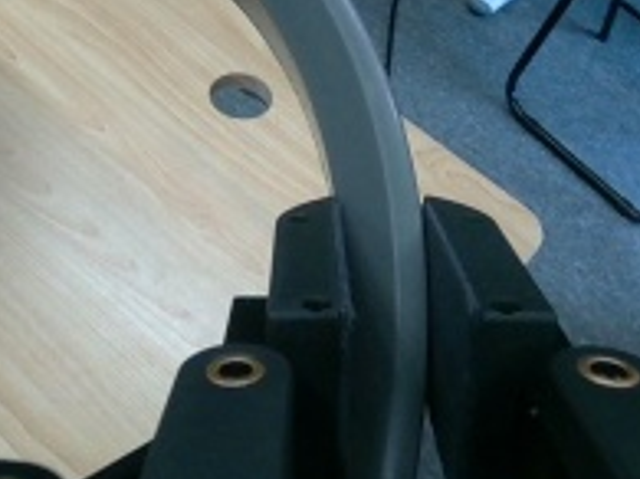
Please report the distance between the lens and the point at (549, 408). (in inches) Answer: 2.9
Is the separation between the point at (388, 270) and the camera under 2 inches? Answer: No.
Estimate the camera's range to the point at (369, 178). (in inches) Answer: 3.9
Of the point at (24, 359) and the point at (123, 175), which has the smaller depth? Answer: point at (24, 359)
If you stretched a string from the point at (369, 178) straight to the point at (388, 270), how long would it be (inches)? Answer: 0.5
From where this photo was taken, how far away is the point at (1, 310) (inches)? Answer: 17.1
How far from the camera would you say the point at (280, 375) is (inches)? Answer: 2.8
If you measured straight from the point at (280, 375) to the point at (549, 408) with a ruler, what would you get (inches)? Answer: 1.1
